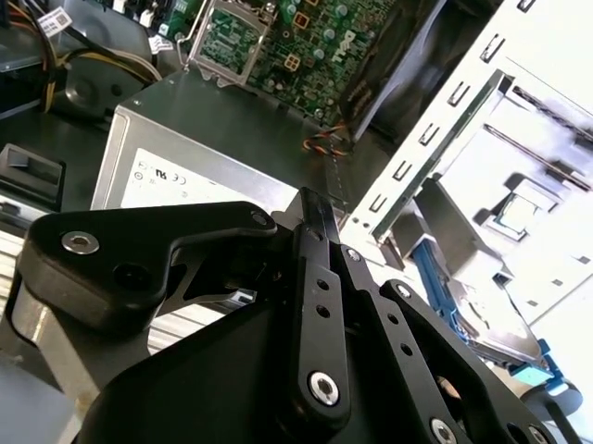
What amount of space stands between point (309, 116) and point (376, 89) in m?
0.140

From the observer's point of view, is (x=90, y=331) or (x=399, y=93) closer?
(x=90, y=331)

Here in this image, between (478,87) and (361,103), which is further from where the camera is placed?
(361,103)

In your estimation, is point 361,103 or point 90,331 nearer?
point 90,331

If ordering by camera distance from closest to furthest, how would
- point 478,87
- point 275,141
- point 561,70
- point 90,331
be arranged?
point 90,331 → point 478,87 → point 275,141 → point 561,70

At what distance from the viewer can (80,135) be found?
332 mm

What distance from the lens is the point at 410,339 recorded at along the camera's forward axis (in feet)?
0.283

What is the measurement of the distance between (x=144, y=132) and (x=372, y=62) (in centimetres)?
14.9

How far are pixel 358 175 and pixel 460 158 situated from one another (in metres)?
0.175

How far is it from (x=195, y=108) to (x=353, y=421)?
0.216m

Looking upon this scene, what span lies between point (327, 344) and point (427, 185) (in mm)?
325

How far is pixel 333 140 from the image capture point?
29.6 cm

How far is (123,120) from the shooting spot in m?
0.195

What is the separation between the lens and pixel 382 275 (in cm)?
28.8

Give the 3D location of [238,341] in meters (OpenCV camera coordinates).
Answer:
(-0.011, 0.024, 0.073)

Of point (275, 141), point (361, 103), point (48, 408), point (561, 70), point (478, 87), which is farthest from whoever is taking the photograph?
point (48, 408)

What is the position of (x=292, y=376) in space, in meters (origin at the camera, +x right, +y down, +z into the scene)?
(-0.001, 0.026, 0.061)

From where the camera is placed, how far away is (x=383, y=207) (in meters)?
0.202

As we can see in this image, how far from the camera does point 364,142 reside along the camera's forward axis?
25.4cm

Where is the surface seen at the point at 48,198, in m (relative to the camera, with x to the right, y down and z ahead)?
(-0.150, -0.014, 0.220)

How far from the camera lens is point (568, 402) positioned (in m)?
1.921

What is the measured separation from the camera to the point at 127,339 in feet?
0.224

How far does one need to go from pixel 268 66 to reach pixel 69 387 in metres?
0.295
